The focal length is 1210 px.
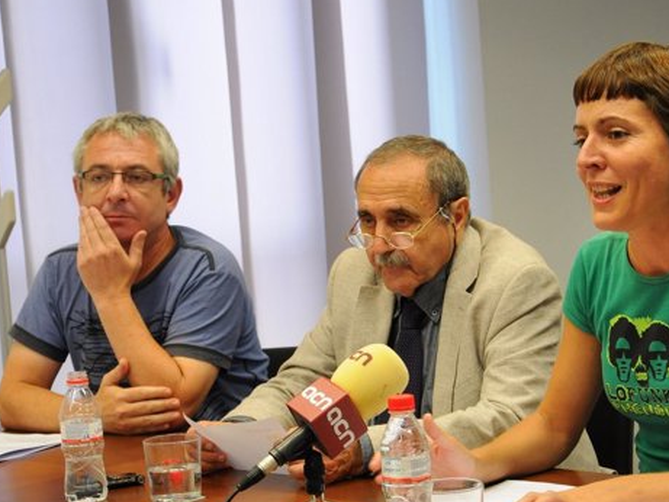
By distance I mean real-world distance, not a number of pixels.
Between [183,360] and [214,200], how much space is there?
46.1 inches

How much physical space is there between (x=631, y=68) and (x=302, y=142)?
2147 millimetres

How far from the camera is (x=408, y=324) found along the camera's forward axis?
2689 millimetres

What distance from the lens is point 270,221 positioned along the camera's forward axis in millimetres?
4034

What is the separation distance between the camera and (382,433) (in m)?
2.24

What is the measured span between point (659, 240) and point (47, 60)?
7.56 feet

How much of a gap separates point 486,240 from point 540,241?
6.30 ft

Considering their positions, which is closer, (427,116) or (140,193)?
(140,193)

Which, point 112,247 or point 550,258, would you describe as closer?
point 112,247

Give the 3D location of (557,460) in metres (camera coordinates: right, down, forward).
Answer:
(0.40, 0.38, 2.17)

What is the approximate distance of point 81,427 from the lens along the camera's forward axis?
214cm

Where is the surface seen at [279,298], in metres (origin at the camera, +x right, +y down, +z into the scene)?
(-0.19, 0.16, 4.08)

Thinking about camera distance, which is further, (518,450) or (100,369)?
(100,369)

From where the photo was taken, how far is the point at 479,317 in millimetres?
2528

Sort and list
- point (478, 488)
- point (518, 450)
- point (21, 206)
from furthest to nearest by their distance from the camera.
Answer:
point (21, 206), point (518, 450), point (478, 488)

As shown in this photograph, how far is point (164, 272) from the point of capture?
10.0ft

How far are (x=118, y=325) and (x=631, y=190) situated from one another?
135cm

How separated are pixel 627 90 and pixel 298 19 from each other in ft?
7.17

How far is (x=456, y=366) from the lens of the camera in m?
2.53

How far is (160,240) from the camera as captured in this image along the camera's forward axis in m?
3.12

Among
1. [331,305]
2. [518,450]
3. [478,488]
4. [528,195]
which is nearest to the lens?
[478,488]

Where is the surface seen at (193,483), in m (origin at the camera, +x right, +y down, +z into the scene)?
(-0.24, 0.39, 2.04)

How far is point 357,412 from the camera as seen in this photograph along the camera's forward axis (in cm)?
170
